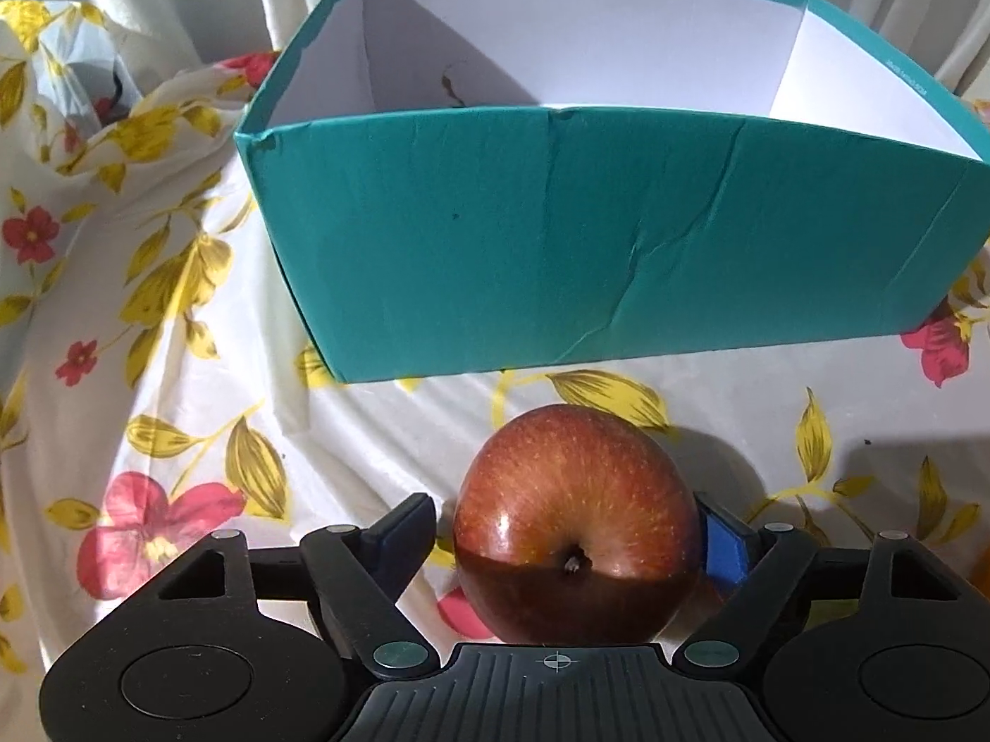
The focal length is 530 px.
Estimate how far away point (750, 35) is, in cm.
27.3
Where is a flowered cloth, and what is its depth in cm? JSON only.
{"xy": [202, 402], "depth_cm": 17.7}
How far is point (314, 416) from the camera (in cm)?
17.9
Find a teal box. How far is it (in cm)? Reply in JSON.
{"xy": [590, 246], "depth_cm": 14.5}
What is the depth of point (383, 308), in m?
0.154
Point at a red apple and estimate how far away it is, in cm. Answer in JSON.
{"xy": [576, 523], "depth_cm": 11.1}
